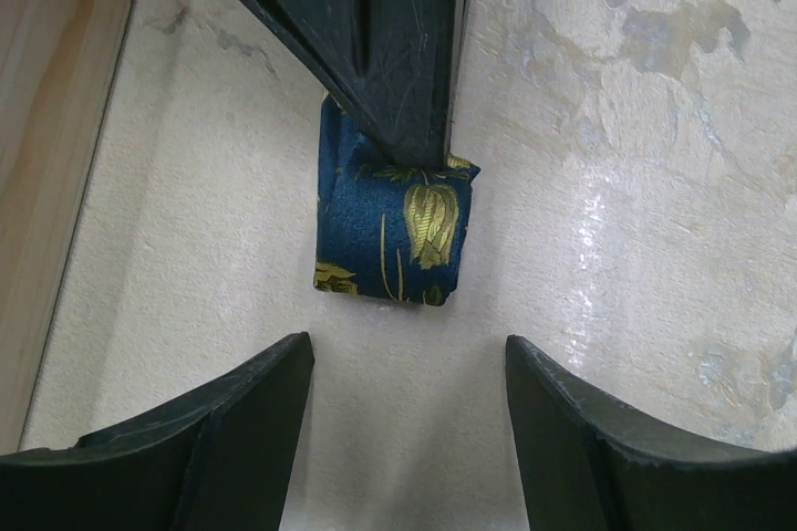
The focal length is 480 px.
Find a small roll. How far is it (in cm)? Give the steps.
Location: (393, 210)
Opposite edges: (319, 193), (468, 213)
Span in the image = sqrt((468 - 319)^2 + (213 - 193)^2) = 150 px
True span: about 4.8 cm
Depth = focal length * true span / span in the image = 480 * 4.8 / 150 = 15.4 cm
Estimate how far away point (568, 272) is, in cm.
16.0
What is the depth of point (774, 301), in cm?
16.2
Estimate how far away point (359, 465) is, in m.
0.149
